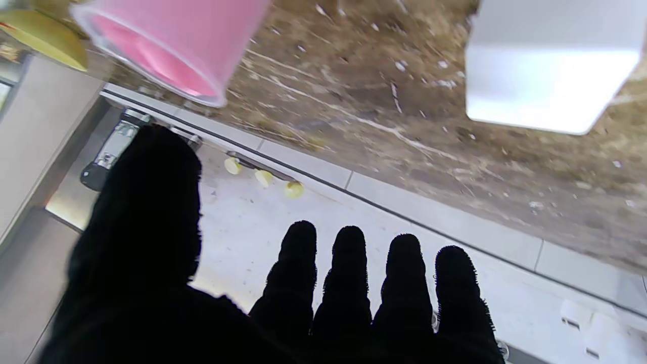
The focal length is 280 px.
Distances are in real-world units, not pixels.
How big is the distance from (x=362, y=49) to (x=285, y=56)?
3.00 inches

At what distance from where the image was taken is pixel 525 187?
0.297 m

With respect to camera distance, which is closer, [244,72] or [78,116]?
[244,72]

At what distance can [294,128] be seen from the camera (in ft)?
1.390

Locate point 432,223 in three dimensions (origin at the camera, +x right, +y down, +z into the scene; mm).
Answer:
(245, 86, 643)

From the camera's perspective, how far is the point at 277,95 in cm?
32.2

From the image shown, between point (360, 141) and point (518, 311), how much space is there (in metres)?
0.542

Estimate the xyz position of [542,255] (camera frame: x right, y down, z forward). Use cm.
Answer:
(47.1, 15.2, 60.0)

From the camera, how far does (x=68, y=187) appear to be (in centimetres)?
71.1

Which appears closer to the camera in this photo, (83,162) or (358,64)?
(358,64)

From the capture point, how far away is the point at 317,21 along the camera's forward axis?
0.579 ft

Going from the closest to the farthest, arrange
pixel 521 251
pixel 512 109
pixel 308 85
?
pixel 512 109, pixel 308 85, pixel 521 251

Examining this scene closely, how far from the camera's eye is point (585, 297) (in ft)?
1.873

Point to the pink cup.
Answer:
[166,46]

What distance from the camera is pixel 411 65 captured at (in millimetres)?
182

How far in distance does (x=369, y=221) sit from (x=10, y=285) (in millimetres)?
852

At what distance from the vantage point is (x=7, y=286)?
62.6 cm

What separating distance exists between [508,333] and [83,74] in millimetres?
1238
